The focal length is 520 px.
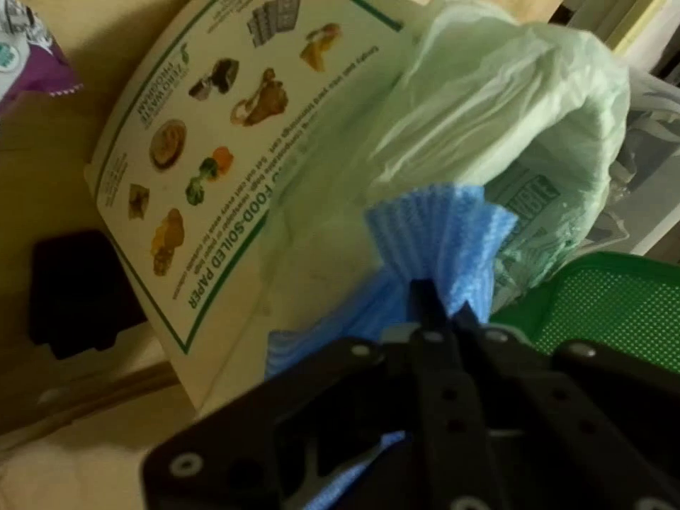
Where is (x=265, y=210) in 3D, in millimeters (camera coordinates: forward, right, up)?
(237, -34, 20)

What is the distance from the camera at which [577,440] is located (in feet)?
0.278

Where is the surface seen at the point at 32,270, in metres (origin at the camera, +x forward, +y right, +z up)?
(0.354, -0.210, -0.010)

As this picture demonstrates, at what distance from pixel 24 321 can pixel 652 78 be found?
0.998m

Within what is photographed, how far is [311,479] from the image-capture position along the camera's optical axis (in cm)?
10.7

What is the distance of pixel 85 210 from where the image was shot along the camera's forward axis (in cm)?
35.2

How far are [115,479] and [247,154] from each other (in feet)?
0.805

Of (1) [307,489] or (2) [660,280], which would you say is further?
(2) [660,280]

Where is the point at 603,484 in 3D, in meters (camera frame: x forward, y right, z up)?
(0.073, 0.037, -0.032)

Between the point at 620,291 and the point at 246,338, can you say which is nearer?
the point at 246,338

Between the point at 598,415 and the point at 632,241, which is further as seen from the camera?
the point at 632,241

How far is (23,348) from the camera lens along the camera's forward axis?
0.406m

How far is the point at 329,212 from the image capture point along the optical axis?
21.1 centimetres

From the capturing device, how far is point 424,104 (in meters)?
0.201

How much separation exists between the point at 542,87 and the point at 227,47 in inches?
6.19

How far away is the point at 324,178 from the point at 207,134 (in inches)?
3.03

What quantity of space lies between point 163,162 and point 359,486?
0.751ft

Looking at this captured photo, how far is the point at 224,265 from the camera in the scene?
0.807ft

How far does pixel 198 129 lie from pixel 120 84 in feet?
0.260

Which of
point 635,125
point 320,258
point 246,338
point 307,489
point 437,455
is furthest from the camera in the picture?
point 635,125

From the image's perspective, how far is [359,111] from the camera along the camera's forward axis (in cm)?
22.8

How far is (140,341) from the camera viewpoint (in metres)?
0.500

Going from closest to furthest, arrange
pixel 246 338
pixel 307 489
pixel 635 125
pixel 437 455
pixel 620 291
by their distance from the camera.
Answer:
pixel 437 455, pixel 307 489, pixel 246 338, pixel 620 291, pixel 635 125
